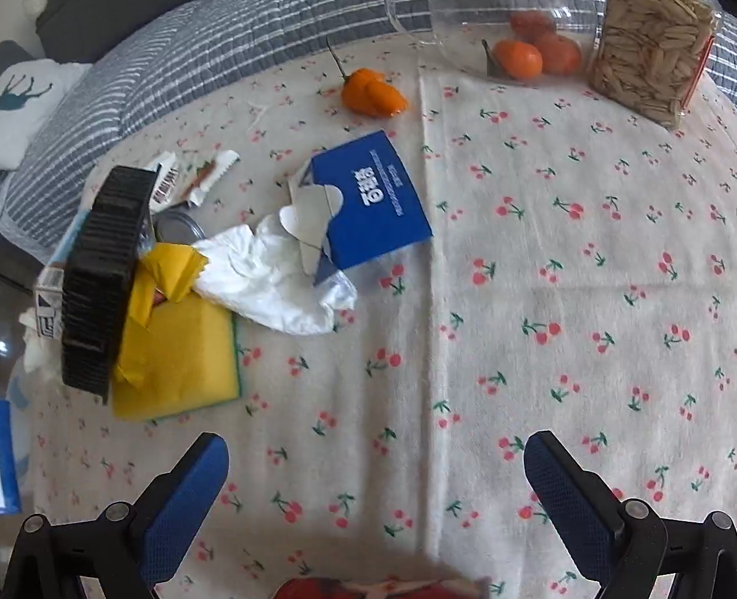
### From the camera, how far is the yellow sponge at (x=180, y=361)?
roughly 16.3 centimetres

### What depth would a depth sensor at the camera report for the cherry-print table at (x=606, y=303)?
roughly 14.7 centimetres

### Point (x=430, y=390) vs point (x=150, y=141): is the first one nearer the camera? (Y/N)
Y

